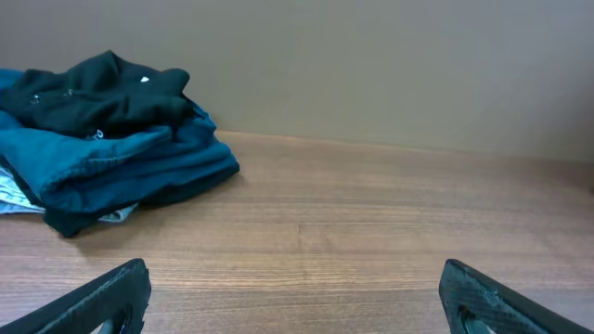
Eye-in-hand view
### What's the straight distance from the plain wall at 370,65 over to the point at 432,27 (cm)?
12cm

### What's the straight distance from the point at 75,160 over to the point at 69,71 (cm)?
20cm

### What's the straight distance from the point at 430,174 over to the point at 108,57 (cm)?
56cm

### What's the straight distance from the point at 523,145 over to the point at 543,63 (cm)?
20cm

